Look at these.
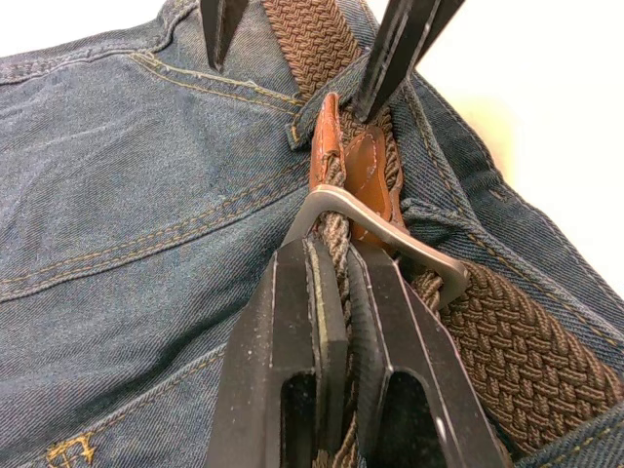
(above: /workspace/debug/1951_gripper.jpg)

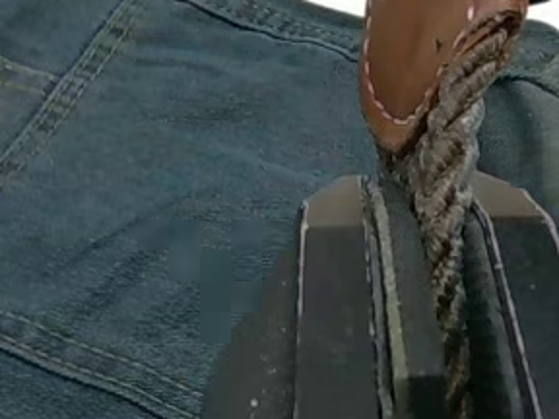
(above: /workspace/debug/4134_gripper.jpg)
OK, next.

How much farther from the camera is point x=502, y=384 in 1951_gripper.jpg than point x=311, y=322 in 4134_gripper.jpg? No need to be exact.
1 inch.

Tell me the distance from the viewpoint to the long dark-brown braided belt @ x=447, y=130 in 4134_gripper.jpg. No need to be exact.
3 inches.

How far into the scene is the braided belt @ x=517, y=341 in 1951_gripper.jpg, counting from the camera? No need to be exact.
4 inches.

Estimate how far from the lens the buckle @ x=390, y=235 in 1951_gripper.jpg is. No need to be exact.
3 inches.

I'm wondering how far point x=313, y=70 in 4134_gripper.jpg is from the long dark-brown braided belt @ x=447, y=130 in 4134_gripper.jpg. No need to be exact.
9 inches.

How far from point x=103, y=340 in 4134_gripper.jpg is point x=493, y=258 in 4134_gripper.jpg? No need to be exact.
7 inches.

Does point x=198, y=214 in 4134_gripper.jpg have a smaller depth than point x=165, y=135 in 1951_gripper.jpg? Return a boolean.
False

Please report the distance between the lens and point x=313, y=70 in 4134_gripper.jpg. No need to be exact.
11 inches.

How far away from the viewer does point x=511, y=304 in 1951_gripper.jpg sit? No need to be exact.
4 inches.

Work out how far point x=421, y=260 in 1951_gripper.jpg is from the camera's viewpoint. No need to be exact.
3 inches.

